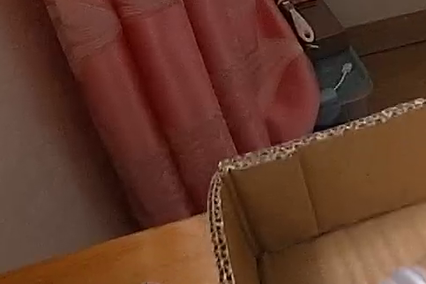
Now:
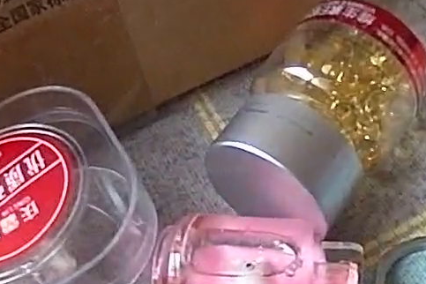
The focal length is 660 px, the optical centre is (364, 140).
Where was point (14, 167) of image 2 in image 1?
out of view
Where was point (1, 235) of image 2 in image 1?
out of view
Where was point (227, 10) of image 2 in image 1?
out of view
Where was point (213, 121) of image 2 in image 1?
out of view
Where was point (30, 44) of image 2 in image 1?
out of view
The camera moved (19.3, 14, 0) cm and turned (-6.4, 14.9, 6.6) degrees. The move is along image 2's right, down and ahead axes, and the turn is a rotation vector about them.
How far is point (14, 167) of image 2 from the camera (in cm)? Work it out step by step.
Match in image 1: out of view, so can't triangulate
Depth by eye ≈ 16.1 cm
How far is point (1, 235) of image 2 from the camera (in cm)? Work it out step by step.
Match in image 1: out of view, so can't triangulate
Depth by eye ≈ 14.7 cm
